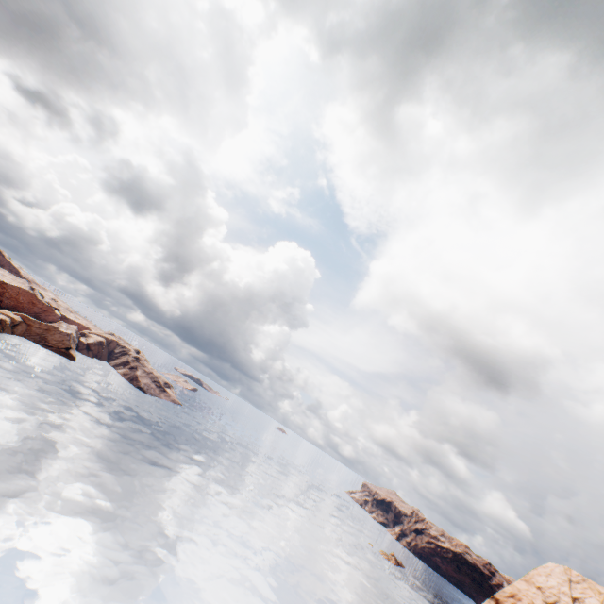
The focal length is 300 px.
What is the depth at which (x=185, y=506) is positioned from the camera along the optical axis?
55500mm

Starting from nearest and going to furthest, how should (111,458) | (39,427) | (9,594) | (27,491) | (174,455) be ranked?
(9,594)
(27,491)
(39,427)
(111,458)
(174,455)

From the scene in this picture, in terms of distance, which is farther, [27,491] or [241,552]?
[241,552]

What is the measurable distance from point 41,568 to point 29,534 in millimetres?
4532

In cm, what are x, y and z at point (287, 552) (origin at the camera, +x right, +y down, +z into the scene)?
(-301, 5149, 6206)

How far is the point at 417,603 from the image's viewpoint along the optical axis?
78.8 meters

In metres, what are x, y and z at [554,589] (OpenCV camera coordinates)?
(66.40, 75.59, 79.44)

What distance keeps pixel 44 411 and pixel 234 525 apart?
42.8 metres

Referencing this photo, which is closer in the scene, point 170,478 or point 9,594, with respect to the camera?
point 9,594

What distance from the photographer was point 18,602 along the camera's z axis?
971 inches

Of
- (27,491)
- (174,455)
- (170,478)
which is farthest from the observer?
(174,455)

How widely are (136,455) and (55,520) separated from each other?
99.3 ft

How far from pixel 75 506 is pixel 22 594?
48.1 ft

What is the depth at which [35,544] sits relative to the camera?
30516 millimetres

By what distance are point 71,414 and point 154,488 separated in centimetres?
2545

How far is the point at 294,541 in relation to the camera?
2756 inches

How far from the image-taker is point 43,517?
34188 mm

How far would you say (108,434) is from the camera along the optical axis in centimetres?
6494

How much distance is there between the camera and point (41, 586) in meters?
27.0

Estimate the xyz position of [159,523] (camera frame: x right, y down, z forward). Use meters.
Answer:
(-21.70, 33.59, 45.84)

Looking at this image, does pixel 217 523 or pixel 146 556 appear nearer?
pixel 146 556

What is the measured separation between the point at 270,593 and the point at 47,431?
45.0 meters

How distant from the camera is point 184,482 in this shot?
64.8m
